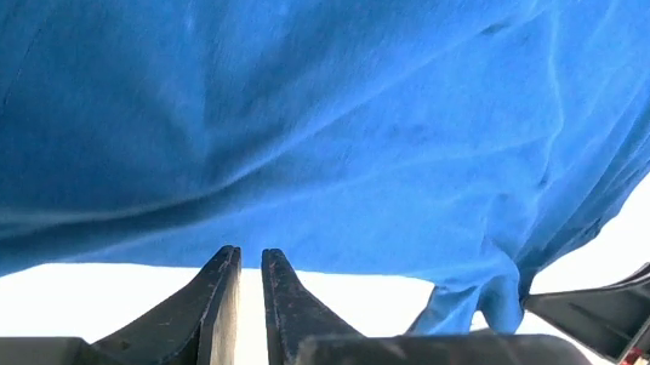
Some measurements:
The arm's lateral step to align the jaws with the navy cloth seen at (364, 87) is 39 mm to the right.
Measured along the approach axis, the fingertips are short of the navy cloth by 53 mm.
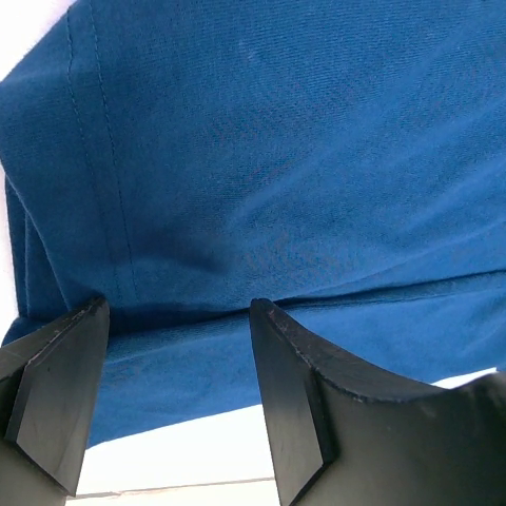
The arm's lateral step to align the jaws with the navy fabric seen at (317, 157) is 47 mm to the right.
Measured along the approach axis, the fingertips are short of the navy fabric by 29 mm.
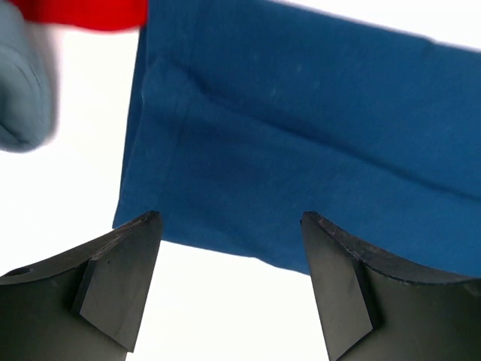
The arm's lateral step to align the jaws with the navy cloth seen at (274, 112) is 27 mm to the right.
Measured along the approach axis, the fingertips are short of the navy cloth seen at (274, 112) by 74 mm.
